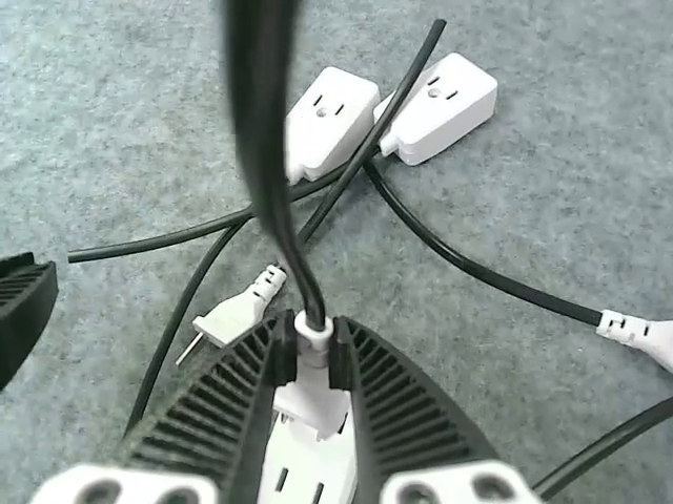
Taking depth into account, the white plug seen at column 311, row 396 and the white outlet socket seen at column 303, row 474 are 3 in apart.
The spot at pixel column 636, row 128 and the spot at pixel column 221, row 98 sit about 9 in from each other.
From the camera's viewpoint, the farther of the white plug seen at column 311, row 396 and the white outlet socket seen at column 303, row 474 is the white outlet socket.
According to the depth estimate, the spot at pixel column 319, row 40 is 12 in from the camera.
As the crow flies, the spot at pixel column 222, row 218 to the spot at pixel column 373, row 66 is 5 in.
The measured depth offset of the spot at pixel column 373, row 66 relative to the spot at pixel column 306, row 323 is 6 in.
